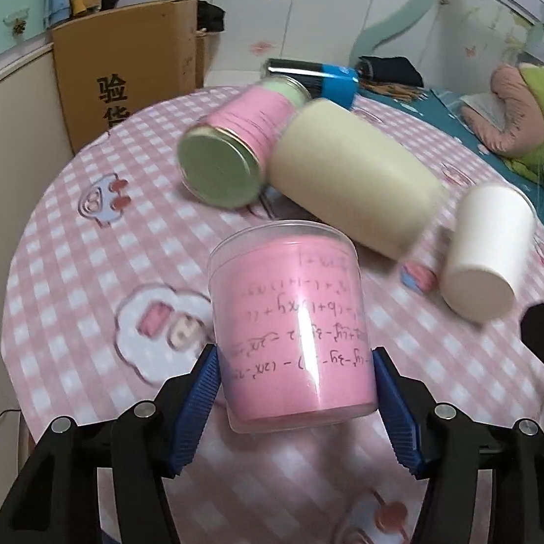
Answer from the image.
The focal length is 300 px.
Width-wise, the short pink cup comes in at 5 cm.
